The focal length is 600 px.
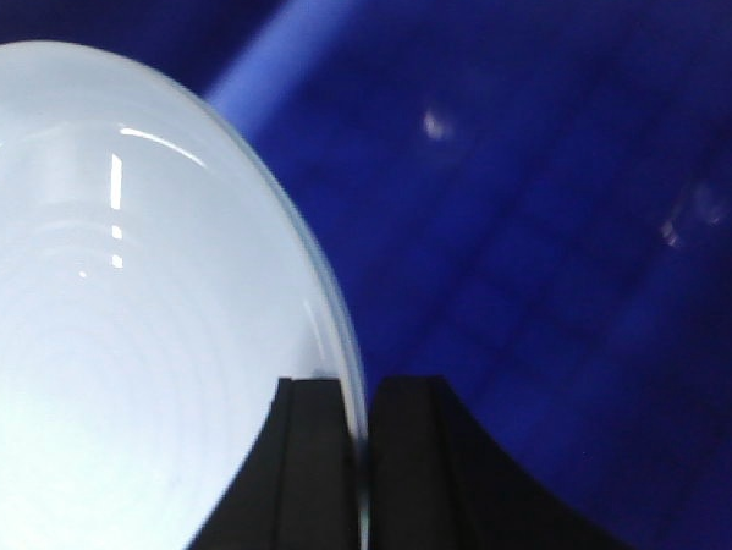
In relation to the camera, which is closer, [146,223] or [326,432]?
[326,432]

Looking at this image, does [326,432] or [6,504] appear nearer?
[326,432]

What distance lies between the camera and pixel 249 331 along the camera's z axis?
0.446 ft

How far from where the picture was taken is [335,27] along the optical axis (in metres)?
0.308

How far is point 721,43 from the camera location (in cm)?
29.0

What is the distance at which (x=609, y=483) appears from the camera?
0.811 ft

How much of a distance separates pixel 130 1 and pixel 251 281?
0.213m

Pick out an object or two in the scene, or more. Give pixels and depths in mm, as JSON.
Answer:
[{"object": "plate", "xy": [114, 337], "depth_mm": 148}]

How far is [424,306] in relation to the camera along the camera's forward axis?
0.270 m

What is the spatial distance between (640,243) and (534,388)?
3.15 inches

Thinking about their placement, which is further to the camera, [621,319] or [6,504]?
[621,319]

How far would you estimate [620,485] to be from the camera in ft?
0.810

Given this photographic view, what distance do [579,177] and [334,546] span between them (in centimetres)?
24.2

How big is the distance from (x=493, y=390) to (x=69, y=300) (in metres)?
0.173

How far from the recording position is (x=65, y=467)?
6.03 inches

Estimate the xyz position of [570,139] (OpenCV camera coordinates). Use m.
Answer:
(0.095, -0.063, 0.284)

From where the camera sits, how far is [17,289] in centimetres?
15.5

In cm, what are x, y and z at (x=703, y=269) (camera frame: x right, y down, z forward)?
(14.5, -0.3, 26.5)
